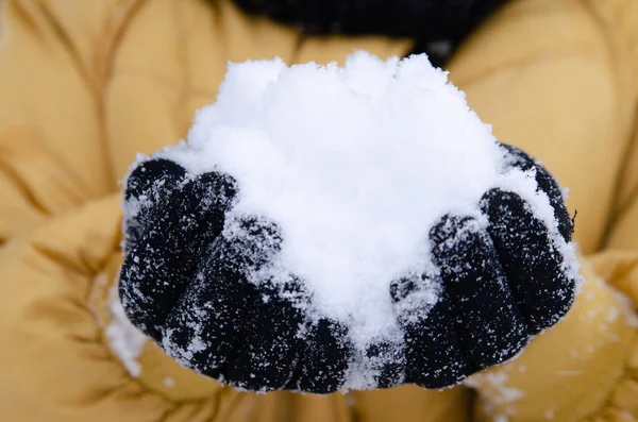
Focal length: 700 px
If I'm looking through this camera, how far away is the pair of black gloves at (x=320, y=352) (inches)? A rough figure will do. That's 12 inches.
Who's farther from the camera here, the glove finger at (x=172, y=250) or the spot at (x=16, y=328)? The spot at (x=16, y=328) is further away.
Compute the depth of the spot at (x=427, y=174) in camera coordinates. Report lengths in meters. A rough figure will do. 0.31 meters.
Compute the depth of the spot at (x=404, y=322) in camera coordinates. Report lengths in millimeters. 303 millimeters or so.
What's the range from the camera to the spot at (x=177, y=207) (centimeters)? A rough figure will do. It's about 31 centimeters away.
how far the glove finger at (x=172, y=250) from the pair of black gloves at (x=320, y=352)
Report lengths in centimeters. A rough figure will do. They're about 8 centimeters apart.
